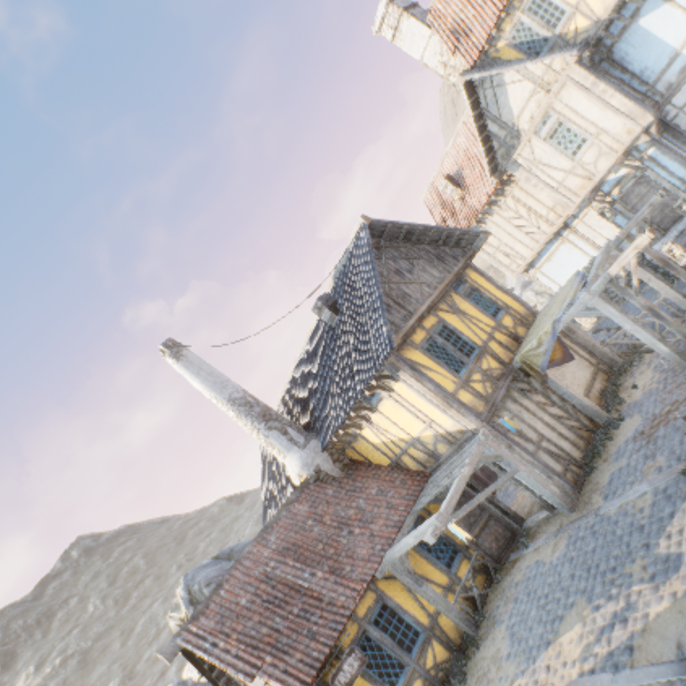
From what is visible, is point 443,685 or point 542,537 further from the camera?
point 542,537

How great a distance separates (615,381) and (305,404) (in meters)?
10.0

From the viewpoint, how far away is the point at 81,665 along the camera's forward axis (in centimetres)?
7447

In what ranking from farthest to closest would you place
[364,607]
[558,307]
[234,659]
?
[558,307] → [364,607] → [234,659]

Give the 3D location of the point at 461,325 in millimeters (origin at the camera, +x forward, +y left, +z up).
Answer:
(14940, -3452, 473)

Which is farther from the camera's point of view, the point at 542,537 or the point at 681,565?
the point at 542,537

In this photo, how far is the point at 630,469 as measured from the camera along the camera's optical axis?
11212 millimetres

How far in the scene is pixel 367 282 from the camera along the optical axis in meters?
13.9

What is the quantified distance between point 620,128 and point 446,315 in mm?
8798

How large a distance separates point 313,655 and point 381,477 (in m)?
5.36

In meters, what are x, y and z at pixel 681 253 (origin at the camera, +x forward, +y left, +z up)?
(11.01, -7.31, 1.89)

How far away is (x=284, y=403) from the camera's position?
2108 centimetres

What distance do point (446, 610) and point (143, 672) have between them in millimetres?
64665

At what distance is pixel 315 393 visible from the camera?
56.4 feet

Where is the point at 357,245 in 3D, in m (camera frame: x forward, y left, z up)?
(15.01, -0.45, 2.74)

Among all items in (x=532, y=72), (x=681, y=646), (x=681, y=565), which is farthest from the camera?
(x=532, y=72)

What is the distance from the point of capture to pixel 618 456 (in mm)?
12109

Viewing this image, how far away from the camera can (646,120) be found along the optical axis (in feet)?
53.7

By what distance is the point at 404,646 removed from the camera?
11.9 metres

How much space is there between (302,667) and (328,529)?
12.6 feet

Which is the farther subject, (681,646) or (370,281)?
(370,281)

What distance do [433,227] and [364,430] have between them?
6492mm

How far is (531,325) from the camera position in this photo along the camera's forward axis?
16024 millimetres
